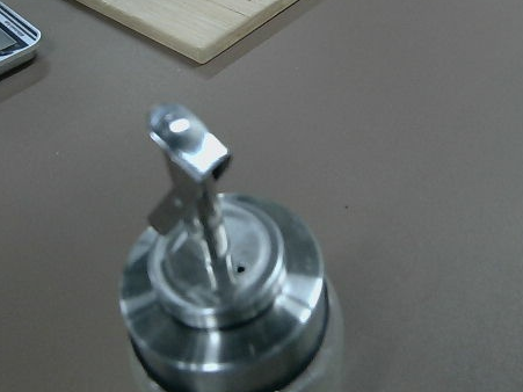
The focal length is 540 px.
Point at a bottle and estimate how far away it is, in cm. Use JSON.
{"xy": [231, 310], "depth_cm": 12.0}
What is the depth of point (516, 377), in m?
0.262
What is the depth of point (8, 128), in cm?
44.1
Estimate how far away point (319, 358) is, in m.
0.132
